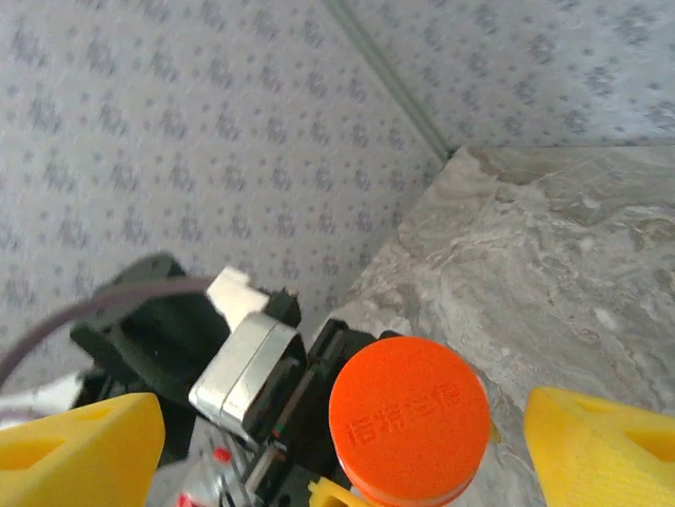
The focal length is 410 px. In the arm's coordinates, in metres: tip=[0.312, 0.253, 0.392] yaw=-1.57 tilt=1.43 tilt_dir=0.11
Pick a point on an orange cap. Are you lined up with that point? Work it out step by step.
Orange cap: pixel (408, 411)
Where the gripper would land, going straight down: (440, 479)
Gap right in the picture: about -0.003 m
Gap up in the picture: about 0.020 m
Picture right, in the arm's axes = (cos(yaw), sin(yaw)) = (cos(-1.57), sin(-1.57)) = (0.001, -1.000)
Picture up, in the arm's axes = (-sin(yaw), cos(yaw)) = (1.000, 0.001)
Move = gap right * picture right + gap up * picture up = -0.003 * (0.001, -1.000) + 0.020 * (1.000, 0.001) = (0.020, 0.003) m
New position = tip + move = (0.312, 0.253) + (0.020, 0.003) = (0.332, 0.256) m
Distance to move = sqrt(0.020^2 + 0.003^2) = 0.02022 m
Lined up (within 0.02 m)? 0.02022 >= 0.02, so no
